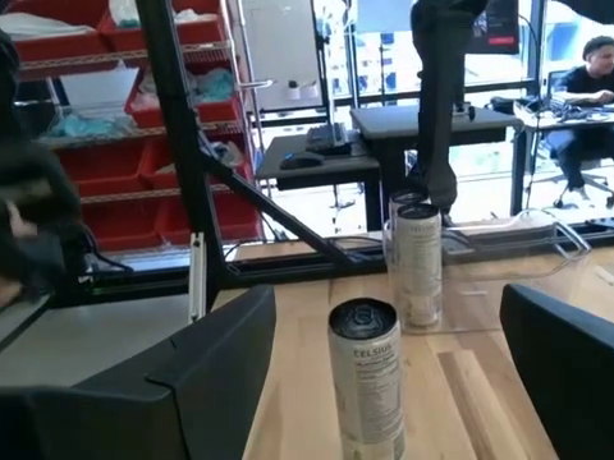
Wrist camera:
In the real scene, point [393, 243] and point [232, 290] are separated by 327 mm, point to point.
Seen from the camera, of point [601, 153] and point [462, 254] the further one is point [601, 153].
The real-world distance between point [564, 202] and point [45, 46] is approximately 3593 mm.
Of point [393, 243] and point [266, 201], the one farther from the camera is point [266, 201].
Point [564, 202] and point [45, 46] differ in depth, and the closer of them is point [45, 46].
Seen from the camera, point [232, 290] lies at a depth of 729 mm.
